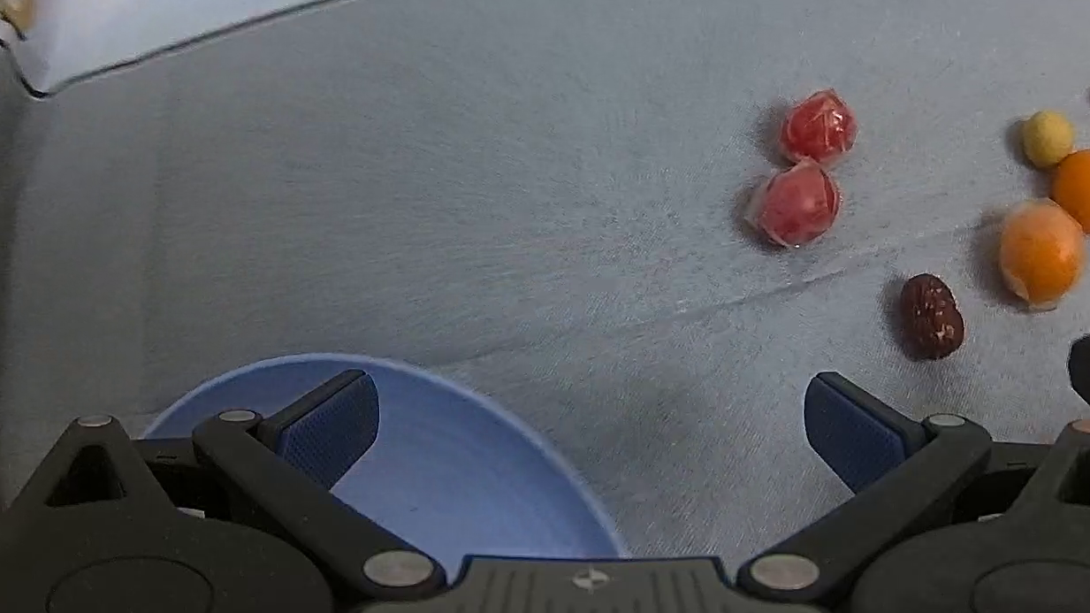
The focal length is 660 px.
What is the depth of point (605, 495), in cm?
19.7
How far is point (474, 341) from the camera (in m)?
0.22
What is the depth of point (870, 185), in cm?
24.9
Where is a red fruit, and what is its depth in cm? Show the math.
Position in the image: (819, 127)
Opposite edges: (800, 102), (835, 160)
Apparent size = sqrt((835 - 800)^2 + (160 - 102)^2) = 68 px
True size: about 2.6 cm
Distance from the camera = focal length * true size / apparent size = 660 * 2.6 / 68 = 25.2 cm
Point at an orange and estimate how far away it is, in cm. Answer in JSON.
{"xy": [1089, 187], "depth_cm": 21.9}
